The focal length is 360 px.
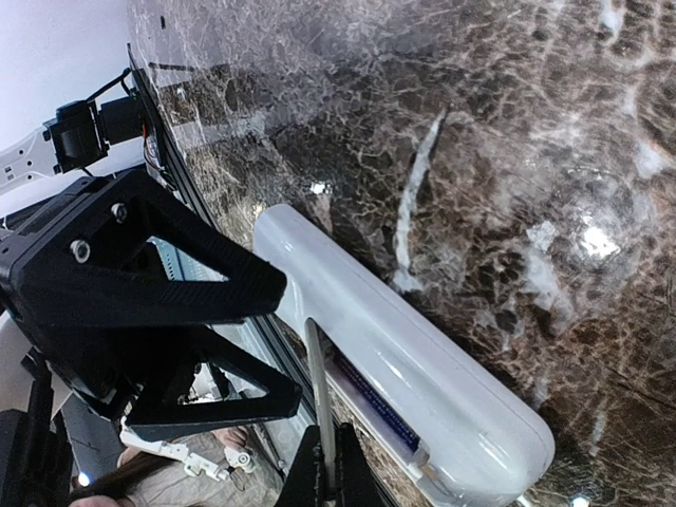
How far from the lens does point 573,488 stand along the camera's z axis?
64mm

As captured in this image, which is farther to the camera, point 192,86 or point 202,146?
point 202,146

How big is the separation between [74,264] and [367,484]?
0.093 m

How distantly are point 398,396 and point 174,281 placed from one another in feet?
0.221

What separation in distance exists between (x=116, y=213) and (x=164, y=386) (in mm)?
83

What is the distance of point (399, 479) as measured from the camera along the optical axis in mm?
153

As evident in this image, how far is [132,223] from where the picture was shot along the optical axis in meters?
0.113

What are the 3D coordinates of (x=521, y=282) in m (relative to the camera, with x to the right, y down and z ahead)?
(0.039, 0.006, 0.065)

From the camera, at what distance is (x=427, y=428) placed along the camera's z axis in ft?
0.265

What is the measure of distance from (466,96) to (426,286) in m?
0.049

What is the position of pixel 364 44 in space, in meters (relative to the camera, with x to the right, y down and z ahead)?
(0.009, -0.050, 0.077)

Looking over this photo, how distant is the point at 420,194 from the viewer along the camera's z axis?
0.082 m

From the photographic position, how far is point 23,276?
2.96 inches

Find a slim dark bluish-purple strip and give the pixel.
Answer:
(374, 404)

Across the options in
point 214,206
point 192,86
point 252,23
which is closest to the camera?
point 252,23

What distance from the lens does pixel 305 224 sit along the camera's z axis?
0.128m

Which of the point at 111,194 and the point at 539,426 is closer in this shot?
the point at 539,426

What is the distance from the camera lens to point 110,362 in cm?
12.5
